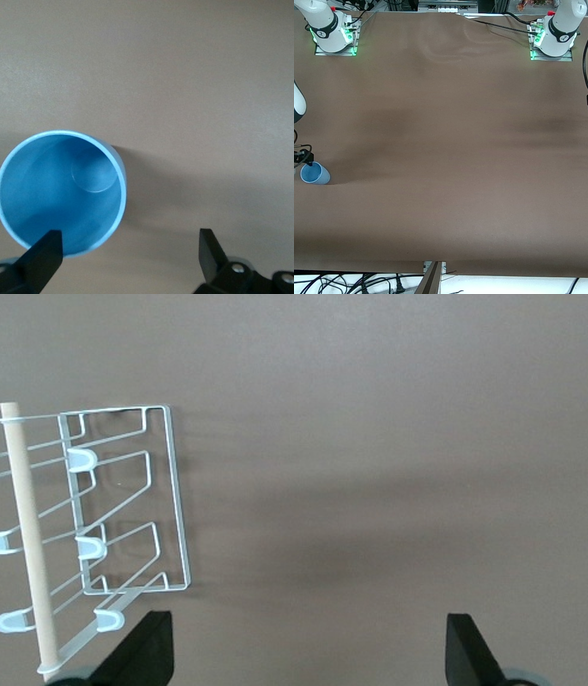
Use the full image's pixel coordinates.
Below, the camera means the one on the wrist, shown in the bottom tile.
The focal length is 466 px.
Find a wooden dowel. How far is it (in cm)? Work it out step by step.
Position in the image: (23, 535)
Edge pixels: (10, 403), (51, 666)
Size in pixels = sqrt((51 - 10)^2 + (666 - 403)^2) = 266 px
Real size: about 23.2 cm
Distance = focal length * real size / size in pixels = 466 * 23.2 / 266 = 40.6 cm
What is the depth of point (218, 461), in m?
0.554
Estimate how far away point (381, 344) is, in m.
0.527
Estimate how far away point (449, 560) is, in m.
0.560
